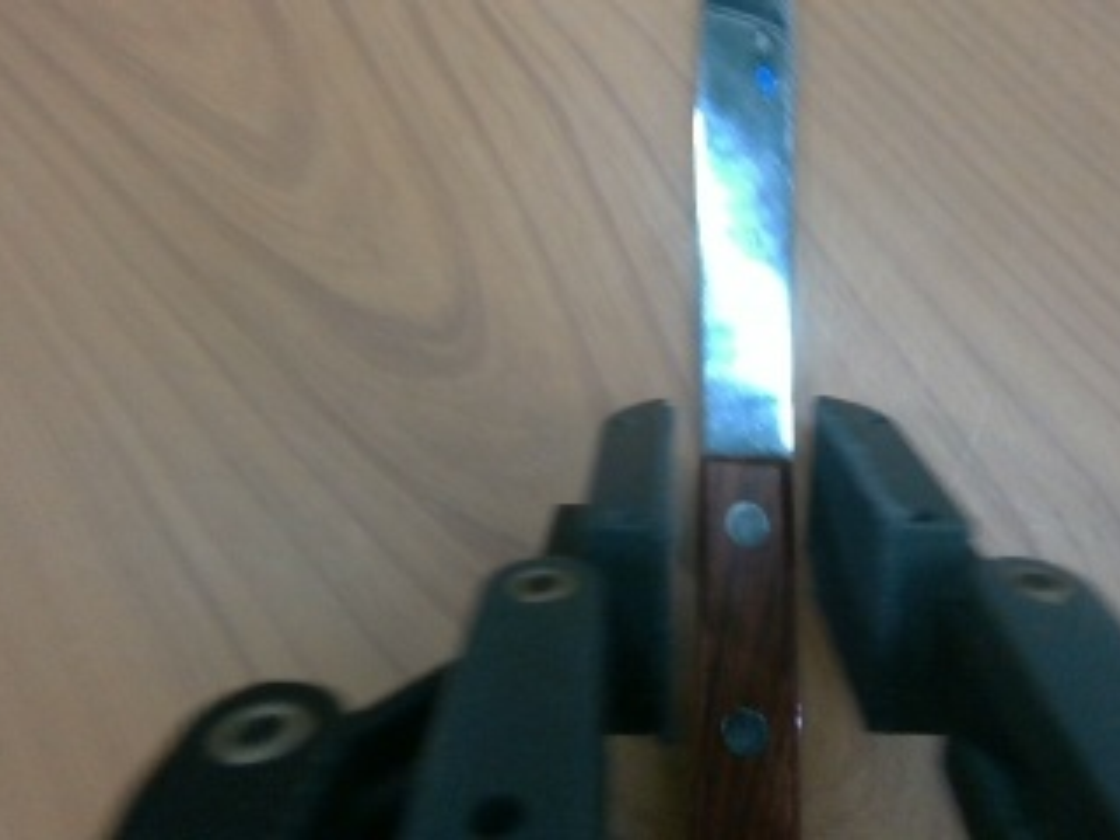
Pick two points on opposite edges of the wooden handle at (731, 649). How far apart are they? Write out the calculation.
True size ≈ 1.1 cm
Opposite edges: (698, 649), (792, 649)
Size in pixels = 792 - 698 = 94 px
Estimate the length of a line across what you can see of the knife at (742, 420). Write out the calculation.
True size ≈ 1.1 cm
Opposite edges: (705, 420), (792, 420)
Size in pixels = 792 - 705 = 87 px
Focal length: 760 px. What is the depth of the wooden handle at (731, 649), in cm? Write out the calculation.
Depth = focal length × true size / size in pixels = 760 × 1.1 / 94 = 8.9 cm
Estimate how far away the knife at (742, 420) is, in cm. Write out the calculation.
Depth = focal length × true size / size in pixels = 760 × 1.1 / 87 = 9.6 cm
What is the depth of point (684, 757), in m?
0.092
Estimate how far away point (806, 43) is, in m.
0.123
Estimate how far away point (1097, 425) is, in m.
0.111
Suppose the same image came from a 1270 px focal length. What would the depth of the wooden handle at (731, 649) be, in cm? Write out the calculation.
Depth = focal length × true size / size in pixels = 1270 × 1.1 / 94 = 14.9 cm
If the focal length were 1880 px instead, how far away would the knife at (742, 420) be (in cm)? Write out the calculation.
Depth = focal length × true size / size in pixels = 1880 × 1.1 / 87 = 23.8 cm
